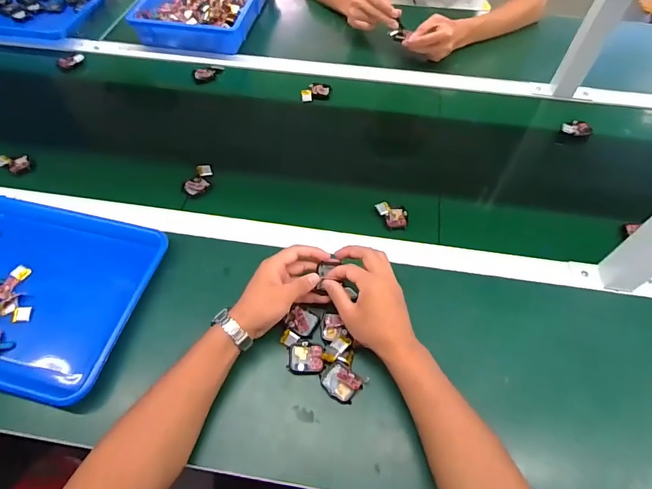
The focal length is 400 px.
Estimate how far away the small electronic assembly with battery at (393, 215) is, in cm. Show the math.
Endpoints: (377, 212), (408, 212)
True size ~ 4.9 cm
Apparent size = 408 - 377 = 31 px
Distance from the camera = focal length * true size / apparent size = 400 * 4.9 / 31 = 63.2 cm
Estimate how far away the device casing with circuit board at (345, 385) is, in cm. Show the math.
Endpoints: (323, 370), (355, 394)
True size ~ 4.9 cm
Apparent size = sqrt((355 - 323)**2 + (394 - 370)**2) = 40 px
Distance from the camera = focal length * true size / apparent size = 400 * 4.9 / 40 = 49.0 cm
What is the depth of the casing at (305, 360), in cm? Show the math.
Endpoints: (288, 361), (323, 361)
True size ~ 4.4 cm
Apparent size = 323 - 288 = 35 px
Distance from the camera = focal length * true size / apparent size = 400 * 4.4 / 35 = 50.3 cm
